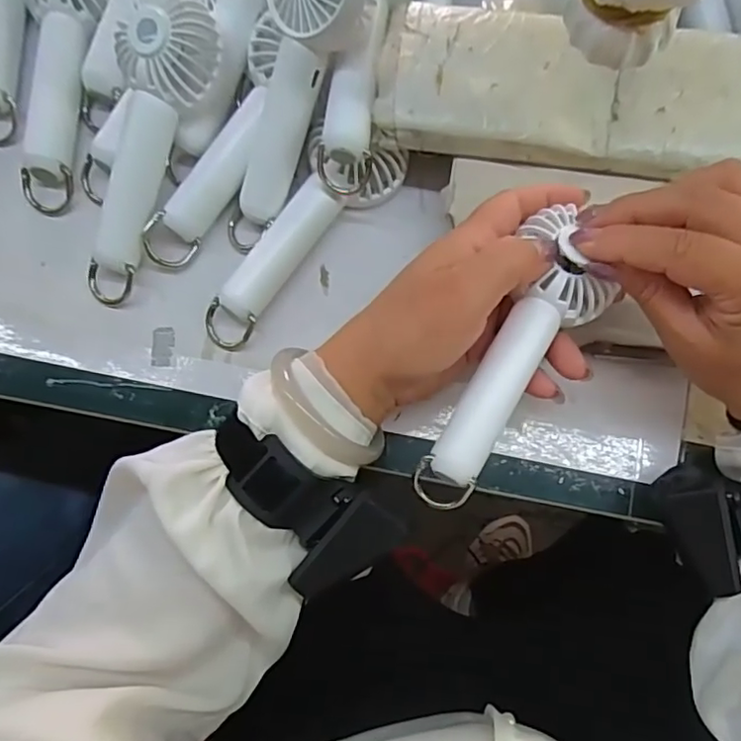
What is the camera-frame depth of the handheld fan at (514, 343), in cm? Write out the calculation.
Edge pixels: (581, 209), (453, 510)
True span across the view: about 15.5 cm
Apparent span = sqrt((581 - 453)^2 + (510 - 209)^2) = 327 px
Focal length: about 580 px
Depth = focal length * true span / apparent span = 580 * 15.5 / 327 = 27.5 cm
